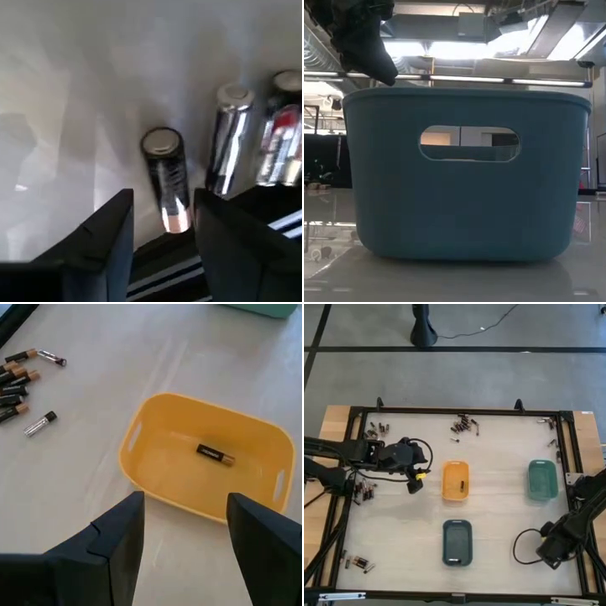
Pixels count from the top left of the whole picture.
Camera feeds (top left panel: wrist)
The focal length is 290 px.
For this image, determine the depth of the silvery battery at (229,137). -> It's about 9.5 centimeters away.
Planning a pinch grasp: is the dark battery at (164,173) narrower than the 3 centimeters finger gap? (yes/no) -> Yes
